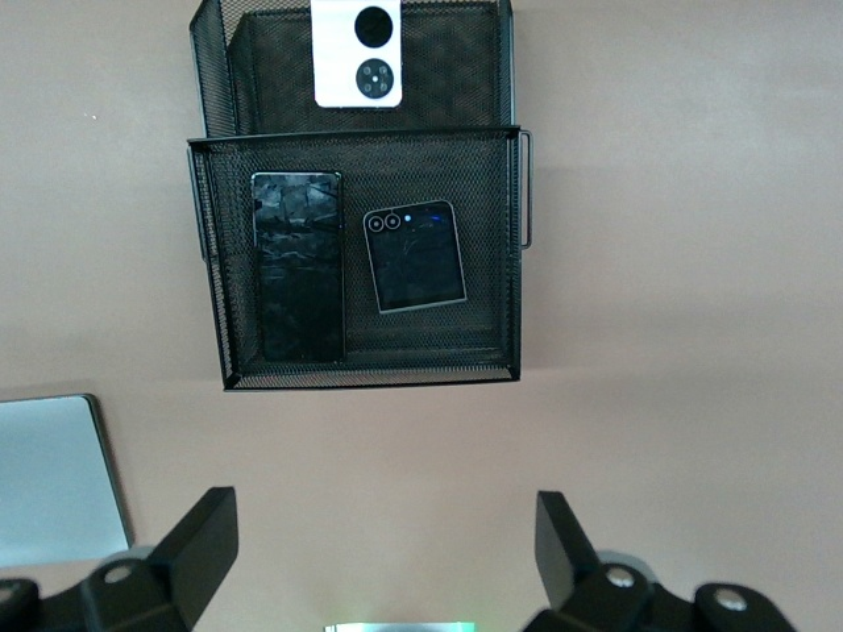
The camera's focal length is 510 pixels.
what's the real distance the lavender-white phone at (357, 54) to the small square black phone at (415, 257)
17.8 centimetres.
I'm curious how wide the small square black phone at (415, 257) is.
7.0 centimetres.
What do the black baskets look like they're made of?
Black metal mesh
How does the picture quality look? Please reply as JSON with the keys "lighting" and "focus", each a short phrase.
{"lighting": "soft and fairly even", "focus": "mostly sharp"}
Q: distance between the thing at (53, 475) and the long slim black phone at (299, 267)?
45.6 centimetres.
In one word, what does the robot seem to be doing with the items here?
Sorting
